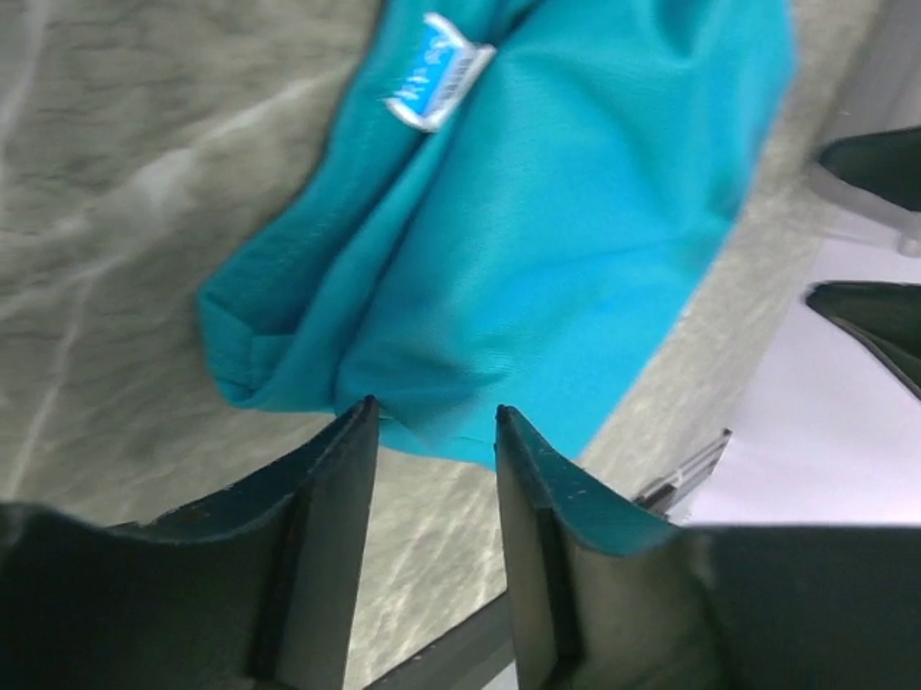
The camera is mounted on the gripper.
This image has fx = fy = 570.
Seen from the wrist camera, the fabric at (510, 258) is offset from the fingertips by 0.8 in right.
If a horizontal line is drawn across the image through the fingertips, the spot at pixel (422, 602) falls below it.
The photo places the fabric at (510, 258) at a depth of 6.3 in.
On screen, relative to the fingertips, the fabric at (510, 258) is higher.
